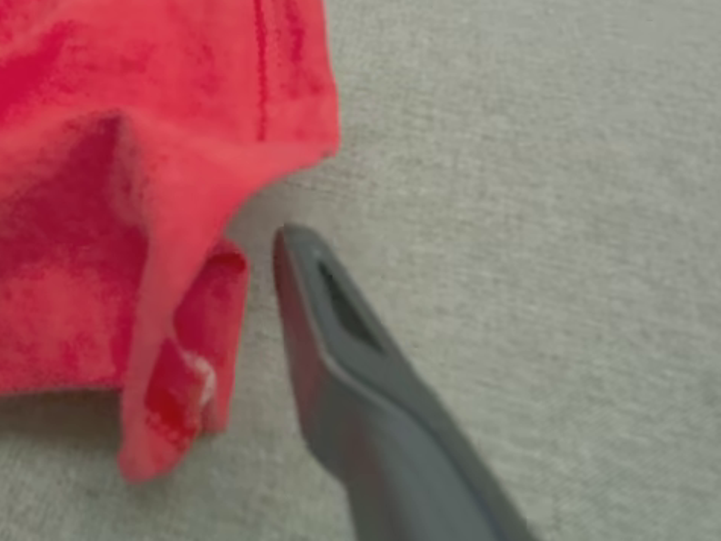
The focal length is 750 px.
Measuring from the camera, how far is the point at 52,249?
0.446 ft

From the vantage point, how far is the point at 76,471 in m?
0.13

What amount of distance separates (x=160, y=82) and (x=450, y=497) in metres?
0.11

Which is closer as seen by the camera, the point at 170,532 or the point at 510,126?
the point at 170,532

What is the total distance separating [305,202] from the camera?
0.18 metres

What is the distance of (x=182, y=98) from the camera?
6.08 inches

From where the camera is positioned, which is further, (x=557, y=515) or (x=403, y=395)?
(x=557, y=515)

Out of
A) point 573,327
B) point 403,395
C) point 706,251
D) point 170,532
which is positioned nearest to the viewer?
point 403,395

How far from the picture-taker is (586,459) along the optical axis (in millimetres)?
151

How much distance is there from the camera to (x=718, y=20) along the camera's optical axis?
291 millimetres

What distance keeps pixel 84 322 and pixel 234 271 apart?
0.03 metres

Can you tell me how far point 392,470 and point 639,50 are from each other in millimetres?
221

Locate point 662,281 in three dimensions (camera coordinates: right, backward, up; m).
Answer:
(0.064, -0.188, -0.002)

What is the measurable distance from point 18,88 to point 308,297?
0.10 metres

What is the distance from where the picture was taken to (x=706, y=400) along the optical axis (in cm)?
16.6

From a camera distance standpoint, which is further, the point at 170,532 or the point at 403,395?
the point at 170,532

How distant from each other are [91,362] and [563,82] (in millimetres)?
168

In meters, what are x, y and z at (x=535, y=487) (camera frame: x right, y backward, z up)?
(0.029, -0.144, -0.038)

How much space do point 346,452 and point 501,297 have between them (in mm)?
95

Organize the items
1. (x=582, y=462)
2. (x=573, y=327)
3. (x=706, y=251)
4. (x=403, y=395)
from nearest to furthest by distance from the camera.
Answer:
(x=403, y=395) < (x=582, y=462) < (x=573, y=327) < (x=706, y=251)

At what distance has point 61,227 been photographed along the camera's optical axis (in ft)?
0.45

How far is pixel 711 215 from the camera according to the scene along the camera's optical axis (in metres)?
0.21

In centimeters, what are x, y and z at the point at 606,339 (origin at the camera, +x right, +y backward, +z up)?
(4.8, -17.2, -1.4)
